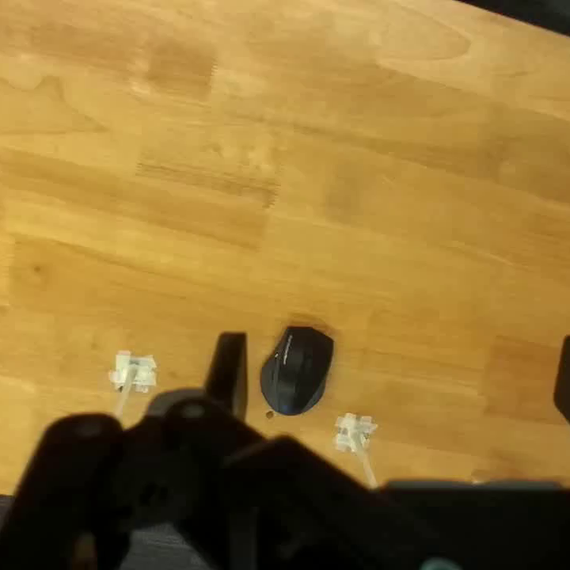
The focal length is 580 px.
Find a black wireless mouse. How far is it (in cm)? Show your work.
Location: (292, 381)
Opposite edges: (285, 414), (304, 327)
Size in the image = sqrt((304 - 285)^2 + (414 - 327)^2) = 89 px
Real size ≈ 9.9 cm
Depth = focal length * real size / size in the image = 580 * 9.9 / 89 = 64.5 cm
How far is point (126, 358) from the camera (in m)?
0.605
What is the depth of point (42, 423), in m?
0.619
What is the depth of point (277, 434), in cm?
65.3
